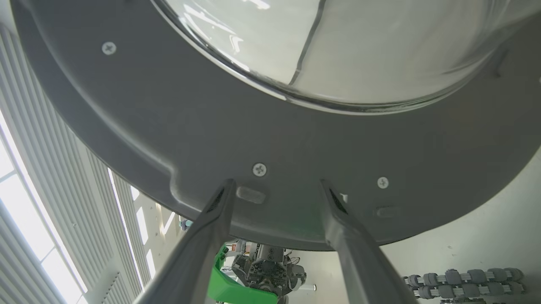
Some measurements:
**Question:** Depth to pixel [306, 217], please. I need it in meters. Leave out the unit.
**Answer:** 0.125

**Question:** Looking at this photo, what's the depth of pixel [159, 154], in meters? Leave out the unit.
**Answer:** 0.122

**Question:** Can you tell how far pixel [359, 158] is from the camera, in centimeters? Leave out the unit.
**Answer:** 13.3

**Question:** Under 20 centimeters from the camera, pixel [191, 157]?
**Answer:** yes

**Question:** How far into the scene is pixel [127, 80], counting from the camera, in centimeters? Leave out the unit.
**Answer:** 11.9

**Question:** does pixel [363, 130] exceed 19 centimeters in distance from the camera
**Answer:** no

